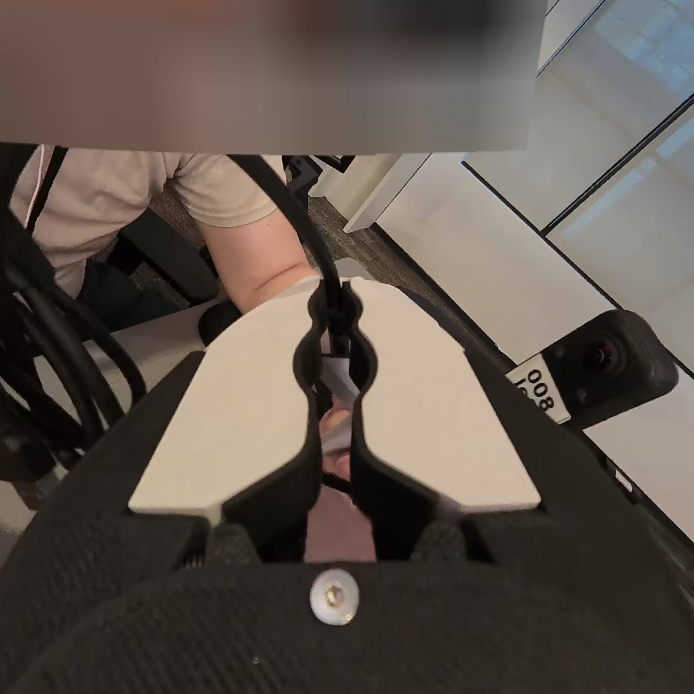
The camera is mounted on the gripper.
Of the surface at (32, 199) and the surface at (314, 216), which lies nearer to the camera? The surface at (32, 199)
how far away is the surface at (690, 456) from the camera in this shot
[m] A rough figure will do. 2.70 meters
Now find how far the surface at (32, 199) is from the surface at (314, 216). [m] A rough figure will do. 2.42 meters
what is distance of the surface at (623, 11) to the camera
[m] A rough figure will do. 2.10 meters
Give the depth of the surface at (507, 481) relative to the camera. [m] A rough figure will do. 0.07 meters
